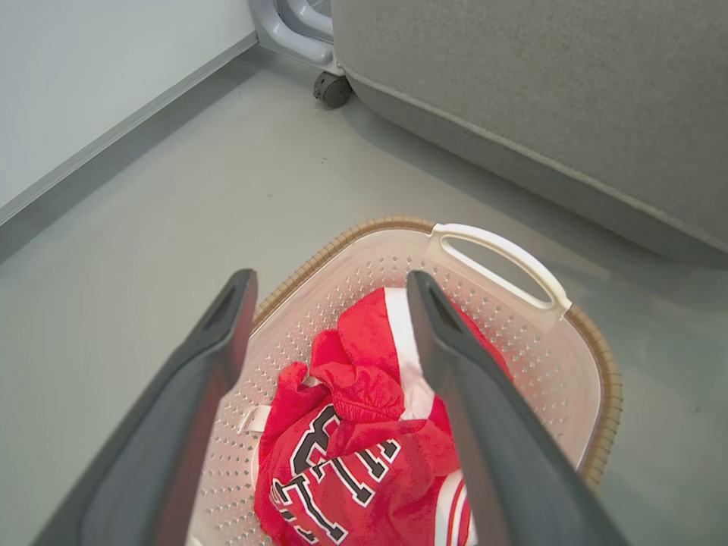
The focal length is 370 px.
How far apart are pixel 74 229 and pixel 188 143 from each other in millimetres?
214

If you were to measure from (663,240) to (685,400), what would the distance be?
0.502ft

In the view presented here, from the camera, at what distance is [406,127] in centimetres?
49.1

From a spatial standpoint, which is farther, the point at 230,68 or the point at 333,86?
the point at 230,68

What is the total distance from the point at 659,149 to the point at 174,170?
573mm

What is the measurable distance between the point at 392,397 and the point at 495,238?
5.67 inches

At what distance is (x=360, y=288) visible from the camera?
1.168ft

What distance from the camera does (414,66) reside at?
394 mm

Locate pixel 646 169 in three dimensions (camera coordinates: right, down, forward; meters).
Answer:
(0.235, -0.087, 0.326)

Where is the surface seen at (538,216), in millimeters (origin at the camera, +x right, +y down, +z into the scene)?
(213, -69, 477)

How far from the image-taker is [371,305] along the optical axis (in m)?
0.34

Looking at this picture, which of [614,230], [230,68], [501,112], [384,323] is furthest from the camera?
[230,68]

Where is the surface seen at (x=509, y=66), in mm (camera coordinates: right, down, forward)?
(128, -182, 333)

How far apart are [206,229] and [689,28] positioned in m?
0.50

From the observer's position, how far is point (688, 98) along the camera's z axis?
0.892 ft

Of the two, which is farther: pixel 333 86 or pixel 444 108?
pixel 333 86

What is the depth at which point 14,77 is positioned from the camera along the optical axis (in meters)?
0.36

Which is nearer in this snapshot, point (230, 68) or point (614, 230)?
point (614, 230)

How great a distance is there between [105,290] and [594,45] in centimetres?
55.8

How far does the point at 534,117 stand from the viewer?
0.35 m

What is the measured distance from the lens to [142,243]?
47.2 cm

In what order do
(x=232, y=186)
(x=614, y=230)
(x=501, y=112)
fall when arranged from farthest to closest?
(x=232, y=186) → (x=614, y=230) → (x=501, y=112)

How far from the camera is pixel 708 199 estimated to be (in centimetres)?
31.3
